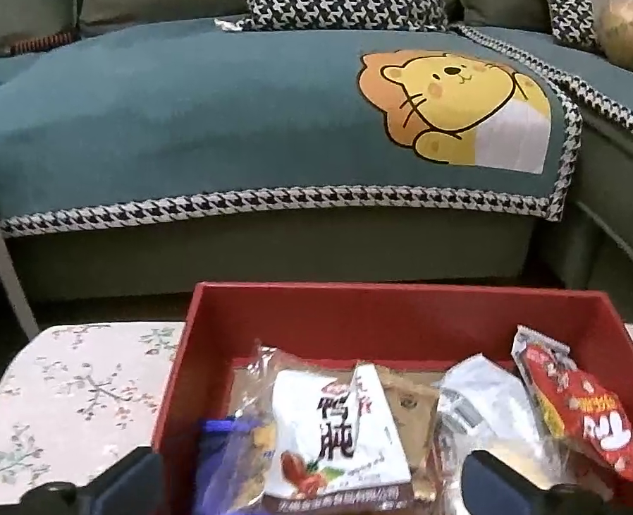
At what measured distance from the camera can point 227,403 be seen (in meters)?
0.34

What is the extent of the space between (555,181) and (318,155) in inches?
11.38

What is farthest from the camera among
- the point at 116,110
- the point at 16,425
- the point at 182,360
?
the point at 116,110

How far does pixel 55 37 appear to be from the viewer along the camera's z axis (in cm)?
96.4

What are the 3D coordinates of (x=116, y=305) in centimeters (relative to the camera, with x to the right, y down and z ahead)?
(-26.3, 5.8, 65.7)

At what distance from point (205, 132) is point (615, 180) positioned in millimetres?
466

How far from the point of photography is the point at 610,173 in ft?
1.82

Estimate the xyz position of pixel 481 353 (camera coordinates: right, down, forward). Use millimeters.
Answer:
(118, 66, 357)

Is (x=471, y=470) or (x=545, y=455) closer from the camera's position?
(x=471, y=470)

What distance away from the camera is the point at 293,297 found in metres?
0.34

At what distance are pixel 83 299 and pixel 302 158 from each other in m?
0.34

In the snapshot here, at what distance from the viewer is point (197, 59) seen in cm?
59.5

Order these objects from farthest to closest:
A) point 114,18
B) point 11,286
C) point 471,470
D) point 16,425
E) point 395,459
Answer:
1. point 114,18
2. point 11,286
3. point 16,425
4. point 395,459
5. point 471,470

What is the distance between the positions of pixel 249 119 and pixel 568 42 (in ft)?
2.03

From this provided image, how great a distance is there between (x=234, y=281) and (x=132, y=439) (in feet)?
1.12

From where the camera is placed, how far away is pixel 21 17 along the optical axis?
94.0 centimetres

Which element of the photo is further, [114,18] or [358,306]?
[114,18]

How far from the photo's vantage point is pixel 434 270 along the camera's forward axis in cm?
68.1

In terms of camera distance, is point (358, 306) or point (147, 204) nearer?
point (358, 306)

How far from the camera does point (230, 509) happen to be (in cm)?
22.3

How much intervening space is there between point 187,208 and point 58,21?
778mm

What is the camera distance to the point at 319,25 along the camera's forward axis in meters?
0.81

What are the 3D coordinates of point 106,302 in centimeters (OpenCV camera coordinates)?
(-27.5, 5.3, 64.7)
